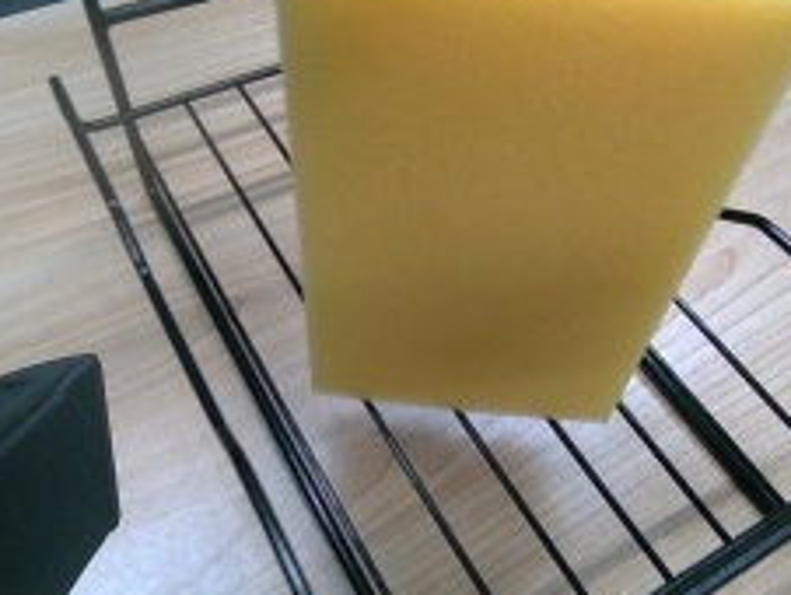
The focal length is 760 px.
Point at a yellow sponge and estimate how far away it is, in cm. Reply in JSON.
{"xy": [540, 64], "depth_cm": 10.0}
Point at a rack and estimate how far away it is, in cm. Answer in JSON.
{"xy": [533, 537], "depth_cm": 19.9}
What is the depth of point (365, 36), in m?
0.10
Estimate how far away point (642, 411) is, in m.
0.22
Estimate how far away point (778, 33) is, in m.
0.09
